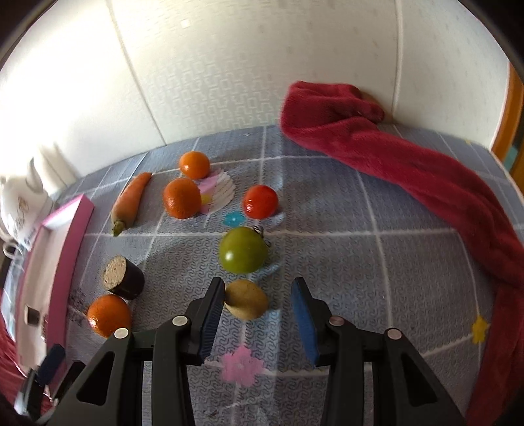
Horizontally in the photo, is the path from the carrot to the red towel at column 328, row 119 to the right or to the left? Right.
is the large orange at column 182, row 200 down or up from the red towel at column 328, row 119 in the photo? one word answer Down.
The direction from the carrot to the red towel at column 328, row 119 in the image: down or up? Up.
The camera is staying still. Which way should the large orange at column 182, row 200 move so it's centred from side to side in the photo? Right.
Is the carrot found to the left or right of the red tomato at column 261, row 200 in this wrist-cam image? Left.
